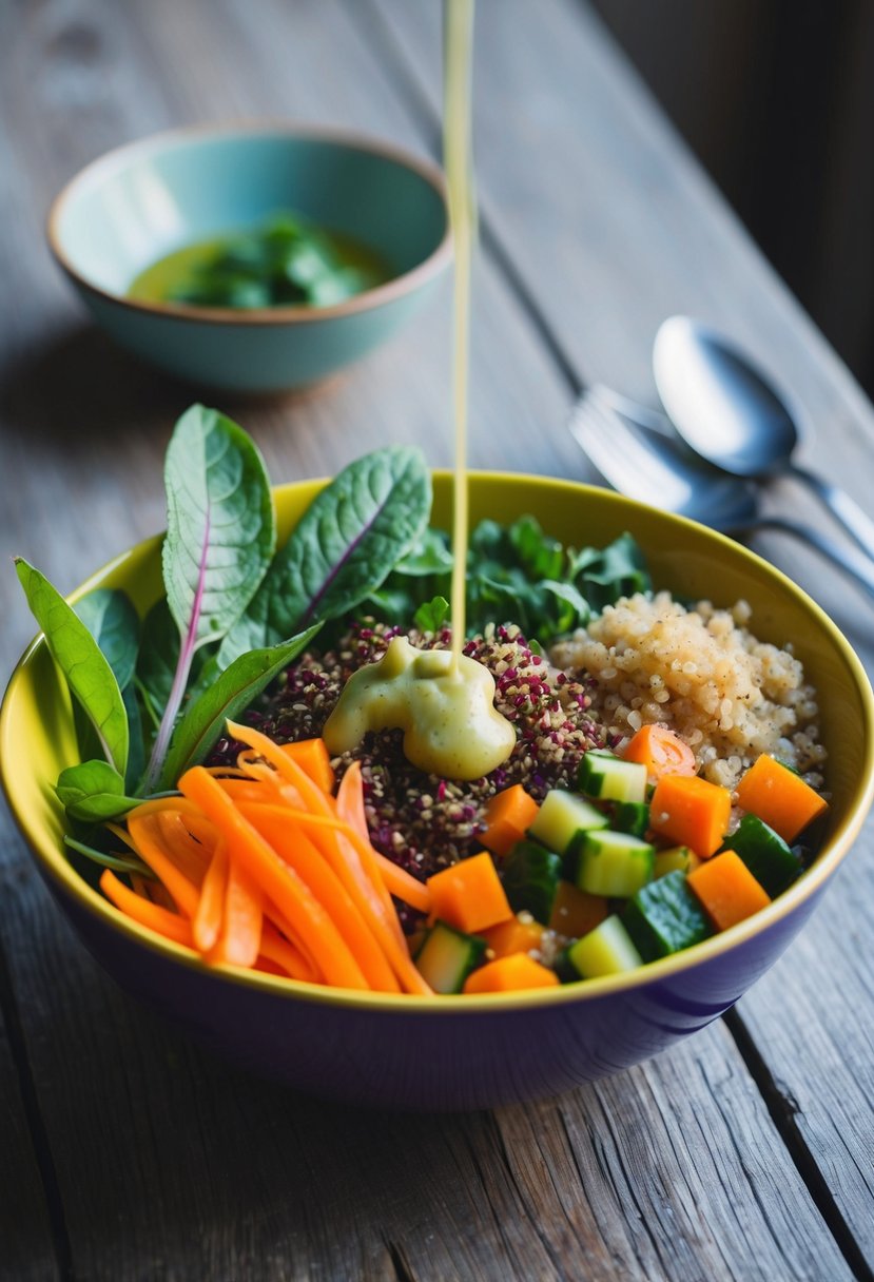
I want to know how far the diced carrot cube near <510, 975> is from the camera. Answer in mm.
418
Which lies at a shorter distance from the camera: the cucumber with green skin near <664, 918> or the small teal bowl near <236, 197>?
cucumber with green skin
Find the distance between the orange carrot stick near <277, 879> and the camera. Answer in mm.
424
